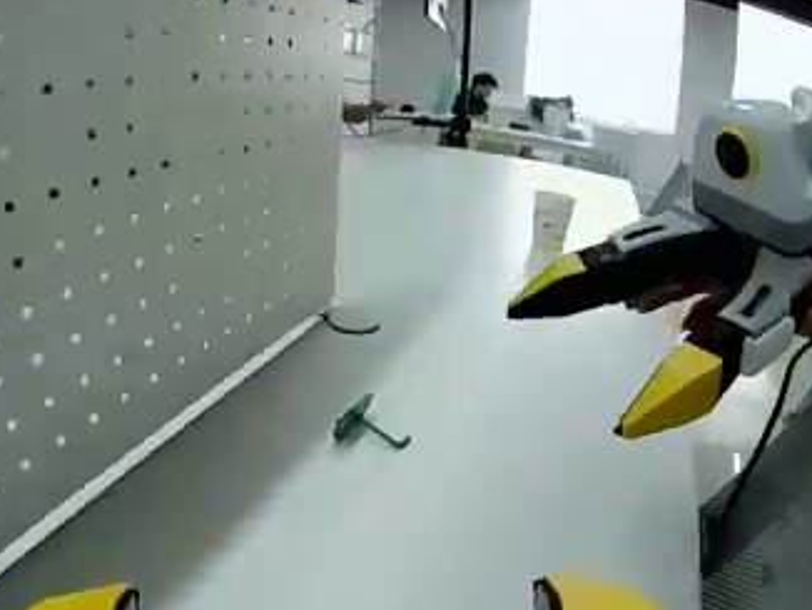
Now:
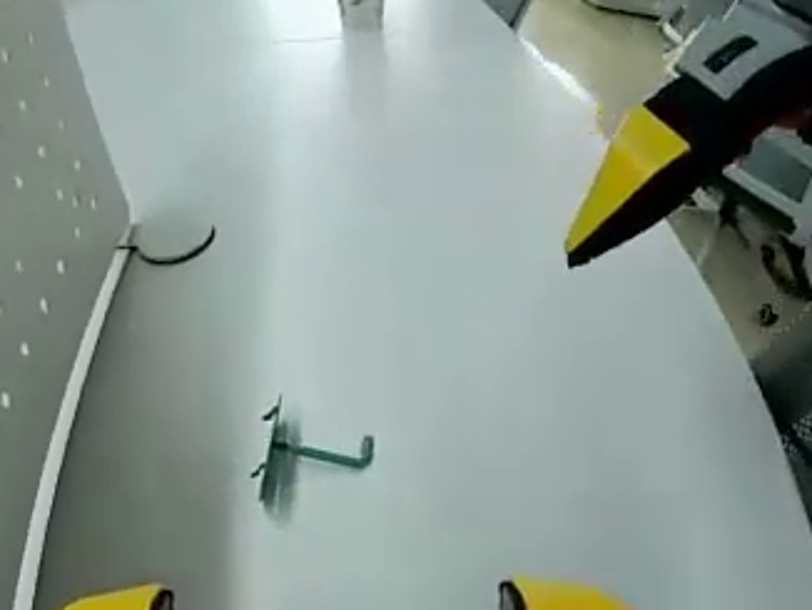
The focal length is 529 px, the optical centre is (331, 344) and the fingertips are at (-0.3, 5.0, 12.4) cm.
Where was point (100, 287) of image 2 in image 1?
[290, 330]
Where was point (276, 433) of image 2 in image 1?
[358, 410]
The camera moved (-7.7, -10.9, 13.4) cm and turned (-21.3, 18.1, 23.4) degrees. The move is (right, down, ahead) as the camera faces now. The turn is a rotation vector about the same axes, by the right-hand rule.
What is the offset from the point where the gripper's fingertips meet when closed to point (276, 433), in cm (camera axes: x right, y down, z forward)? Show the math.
In image 1: (358, 410)
Lens distortion: small
Without the rotation = (358, 410) rotated by (21.3, -18.1, -23.4) degrees = (173, 232)
Disparity in y = 232 − 433 = -201 px
Pixels from centre = 232 − 344 = -112 px
Depth = (focal length × move down − pixels from centre × move ahead) / disparity = (529 × (-10.9) − (-112) × 13.4) / (-201) = (-5766.1 − (-1500.8)) / (-201) = -4265.3 / (-201) = 21.2 cm
Right of the camera = (x − centre x) × depth / focal length = (276 − 331) × 21.2 / 529 = -2.2 cm
Down from the camera = (y − centre y) × depth / focal length = (433 − 344) × 21.2 / 529 = 3.6 cm
From the fingertips = (right, down, depth) − fingertips = (-2.2, 3.6, 21.2) − (-0.3, 5.0, 12.4) = (-1.9, -1.4, 8.8) cm
Between the fingers? no
